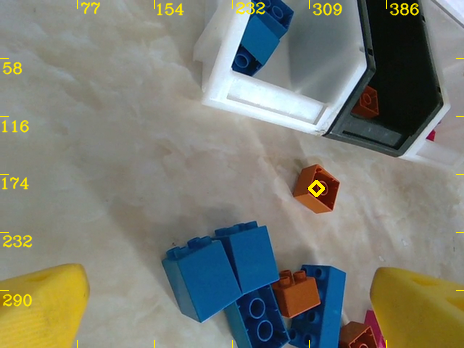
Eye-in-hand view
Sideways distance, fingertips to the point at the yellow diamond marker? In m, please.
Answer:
right: 0.076
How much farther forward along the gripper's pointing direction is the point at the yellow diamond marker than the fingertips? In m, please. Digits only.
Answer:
0.151
